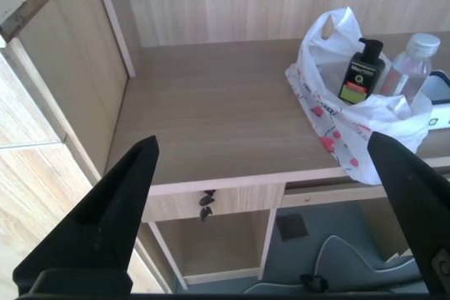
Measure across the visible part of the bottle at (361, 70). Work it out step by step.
Real size ≈ 6.2 cm
Opposite edges: (348, 65), (378, 78)
Size in pixels = √((378 - 348)² + (78 - 65)²) = 33 px
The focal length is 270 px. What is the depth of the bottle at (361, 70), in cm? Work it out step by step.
Depth = focal length · real size / size in pixels = 270 · 6.2 / 33 = 50.7 cm
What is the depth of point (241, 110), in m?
0.58
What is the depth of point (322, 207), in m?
1.20
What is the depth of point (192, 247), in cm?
97.9
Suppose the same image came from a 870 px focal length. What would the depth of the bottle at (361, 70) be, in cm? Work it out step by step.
Depth = focal length · real size / size in pixels = 870 · 6.2 / 33 = 163.5 cm
